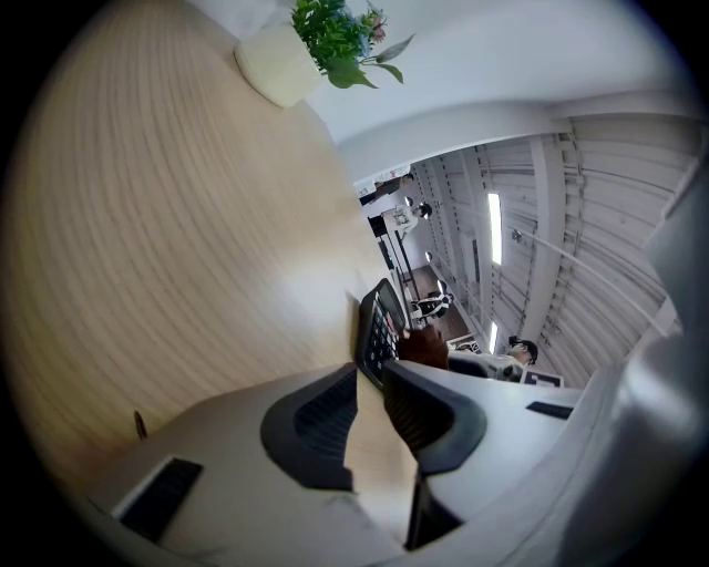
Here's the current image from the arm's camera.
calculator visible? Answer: Yes
